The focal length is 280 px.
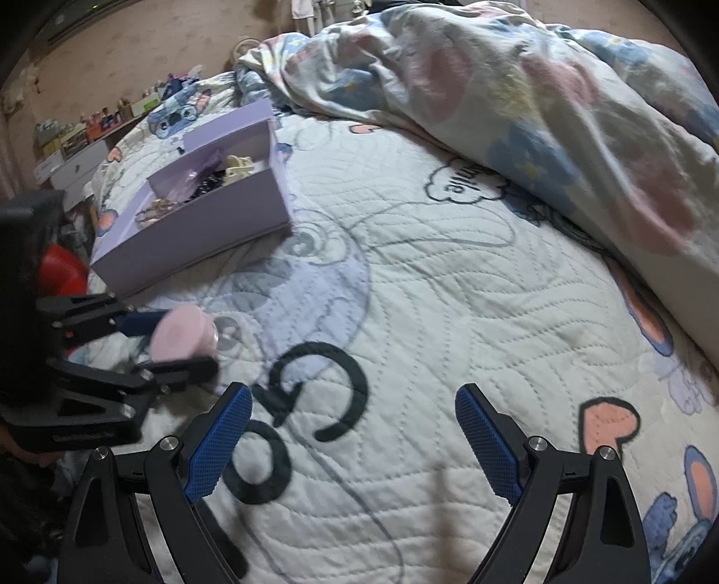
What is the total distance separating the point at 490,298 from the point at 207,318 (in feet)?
0.641

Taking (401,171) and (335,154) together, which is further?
(335,154)

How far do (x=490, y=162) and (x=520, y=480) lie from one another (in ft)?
1.056

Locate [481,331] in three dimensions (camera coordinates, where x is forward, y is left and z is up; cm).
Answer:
(17.1, -8.5, -1.6)

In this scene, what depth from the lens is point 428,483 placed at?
11.8cm

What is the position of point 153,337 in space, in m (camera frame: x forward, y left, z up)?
(0.147, 0.132, -0.020)

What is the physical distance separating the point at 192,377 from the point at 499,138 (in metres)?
0.352

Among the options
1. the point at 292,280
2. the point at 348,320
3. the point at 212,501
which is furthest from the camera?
the point at 292,280

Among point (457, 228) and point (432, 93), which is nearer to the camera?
point (457, 228)

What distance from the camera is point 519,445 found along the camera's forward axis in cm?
6.7

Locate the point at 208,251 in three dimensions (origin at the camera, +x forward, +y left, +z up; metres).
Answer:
(0.231, 0.137, 0.052)

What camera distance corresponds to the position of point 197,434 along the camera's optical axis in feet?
0.242

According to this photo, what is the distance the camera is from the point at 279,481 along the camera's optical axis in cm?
12.4

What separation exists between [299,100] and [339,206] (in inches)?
18.56

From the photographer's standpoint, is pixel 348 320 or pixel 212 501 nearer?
pixel 212 501

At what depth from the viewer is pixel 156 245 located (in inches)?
8.05

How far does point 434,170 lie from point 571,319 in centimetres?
23.4

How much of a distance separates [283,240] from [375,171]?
0.455 feet

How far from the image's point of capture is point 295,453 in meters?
0.135

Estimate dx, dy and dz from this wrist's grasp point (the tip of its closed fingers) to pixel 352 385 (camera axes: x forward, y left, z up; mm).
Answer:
(29, 2, -9)

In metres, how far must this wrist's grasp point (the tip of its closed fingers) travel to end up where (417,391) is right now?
0.043

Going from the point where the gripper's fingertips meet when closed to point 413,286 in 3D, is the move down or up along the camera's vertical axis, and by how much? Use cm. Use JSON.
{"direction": "up", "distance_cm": 5.2}

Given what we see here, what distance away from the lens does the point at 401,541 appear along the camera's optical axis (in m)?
0.101

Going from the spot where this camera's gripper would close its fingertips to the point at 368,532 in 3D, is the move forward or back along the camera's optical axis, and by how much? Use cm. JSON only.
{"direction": "back", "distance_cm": 2.4}

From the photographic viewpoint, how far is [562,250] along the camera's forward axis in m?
0.199

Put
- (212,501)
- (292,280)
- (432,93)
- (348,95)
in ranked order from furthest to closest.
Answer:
(348,95)
(432,93)
(292,280)
(212,501)

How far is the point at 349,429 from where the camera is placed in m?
0.141
